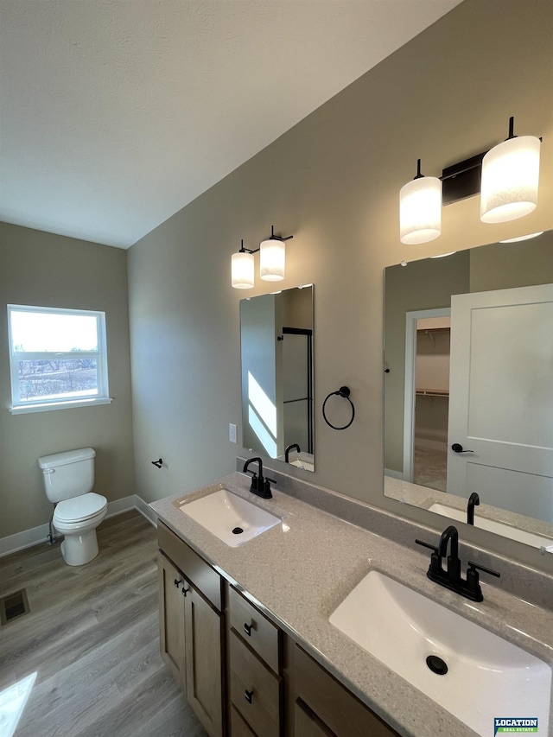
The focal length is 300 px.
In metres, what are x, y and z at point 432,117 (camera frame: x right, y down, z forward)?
(0.53, -0.86, 1.01)

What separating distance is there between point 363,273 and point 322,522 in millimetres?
1064

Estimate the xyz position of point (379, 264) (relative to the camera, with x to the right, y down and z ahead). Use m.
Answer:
(0.41, -0.41, 1.17)

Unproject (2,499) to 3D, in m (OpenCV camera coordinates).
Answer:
(-2.26, 1.08, 2.44)

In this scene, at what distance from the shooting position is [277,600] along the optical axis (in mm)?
852

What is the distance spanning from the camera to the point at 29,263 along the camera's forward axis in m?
2.52

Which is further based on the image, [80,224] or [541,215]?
[80,224]

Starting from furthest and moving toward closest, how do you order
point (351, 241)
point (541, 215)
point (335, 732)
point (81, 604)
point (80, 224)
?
1. point (80, 224)
2. point (81, 604)
3. point (351, 241)
4. point (541, 215)
5. point (335, 732)

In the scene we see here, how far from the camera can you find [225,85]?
1.23 m

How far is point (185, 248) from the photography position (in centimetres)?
224

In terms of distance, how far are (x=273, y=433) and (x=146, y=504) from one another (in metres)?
2.05

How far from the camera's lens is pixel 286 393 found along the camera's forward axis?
1.59 m

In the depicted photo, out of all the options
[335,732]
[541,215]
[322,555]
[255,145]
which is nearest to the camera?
[335,732]

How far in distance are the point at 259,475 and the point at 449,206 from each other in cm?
139

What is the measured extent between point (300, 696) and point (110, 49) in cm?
217

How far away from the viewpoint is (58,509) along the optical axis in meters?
2.35

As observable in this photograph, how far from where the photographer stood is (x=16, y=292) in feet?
8.06

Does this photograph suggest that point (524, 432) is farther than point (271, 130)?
No

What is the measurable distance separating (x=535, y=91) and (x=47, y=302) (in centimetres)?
327

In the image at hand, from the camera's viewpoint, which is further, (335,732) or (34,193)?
(34,193)

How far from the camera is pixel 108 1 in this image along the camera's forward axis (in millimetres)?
932

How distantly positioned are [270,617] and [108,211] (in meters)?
2.69

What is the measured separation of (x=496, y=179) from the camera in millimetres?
806
